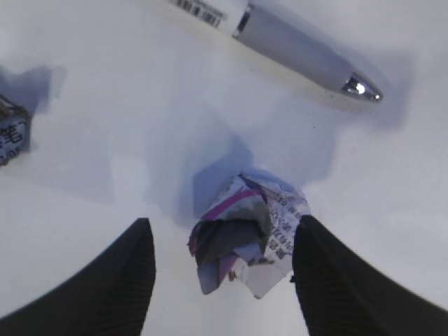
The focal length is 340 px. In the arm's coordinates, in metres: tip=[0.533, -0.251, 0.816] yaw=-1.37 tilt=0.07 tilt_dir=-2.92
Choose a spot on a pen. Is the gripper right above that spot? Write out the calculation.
Pen: at (301, 52)
Going straight down, the gripper lands at: (222, 226)
Error right in the picture ≈ 0.025 m
Error up in the picture ≈ 0.056 m
Picture right, in the arm's axes = (cos(yaw), sin(yaw)) = (cos(-1.37), sin(-1.37)) = (0.199, -0.980)
Picture up, in the arm's axes = (-sin(yaw), cos(yaw)) = (0.980, 0.199)
Move = error right × picture right + error up × picture up = 0.025 × (0.199, -0.980) + 0.056 × (0.980, 0.199) = (0.060, -0.013) m
Goal = tip + move = (0.533, -0.251) + (0.060, -0.013) = (0.593, -0.264) m
Length of the move = √(0.060² + (-0.013)²) = 0.061 m
Lined up (within 0.02 m)? 0.061 ≥ 0.02, so no
